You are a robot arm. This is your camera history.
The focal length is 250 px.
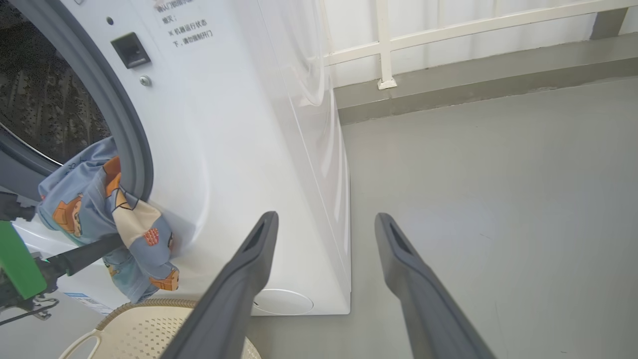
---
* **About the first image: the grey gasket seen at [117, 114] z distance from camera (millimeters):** 207
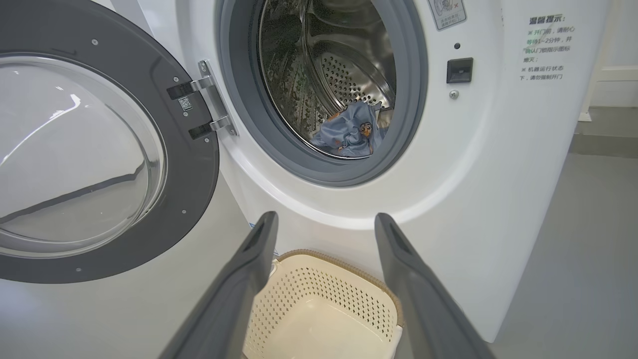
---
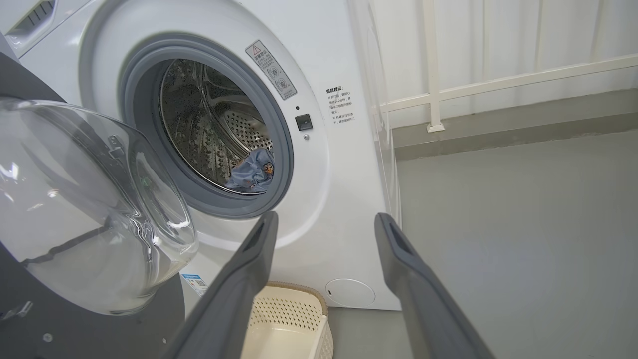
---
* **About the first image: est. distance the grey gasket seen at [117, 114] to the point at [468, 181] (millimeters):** 647
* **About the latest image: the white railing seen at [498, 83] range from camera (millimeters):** 908
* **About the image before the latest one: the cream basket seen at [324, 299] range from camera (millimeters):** 525
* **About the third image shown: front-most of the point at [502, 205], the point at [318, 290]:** point at [318, 290]
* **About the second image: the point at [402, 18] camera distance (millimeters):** 222
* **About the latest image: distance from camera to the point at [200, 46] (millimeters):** 324
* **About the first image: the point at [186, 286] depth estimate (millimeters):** 358
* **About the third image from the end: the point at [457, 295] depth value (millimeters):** 383
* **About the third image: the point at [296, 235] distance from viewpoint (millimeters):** 452
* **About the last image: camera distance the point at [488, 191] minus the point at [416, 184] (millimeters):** -132
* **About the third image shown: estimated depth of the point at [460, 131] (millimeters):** 991
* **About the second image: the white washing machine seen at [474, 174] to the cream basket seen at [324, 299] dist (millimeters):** 410
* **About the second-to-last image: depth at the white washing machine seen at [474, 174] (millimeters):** 250
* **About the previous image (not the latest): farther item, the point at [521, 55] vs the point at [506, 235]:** point at [506, 235]
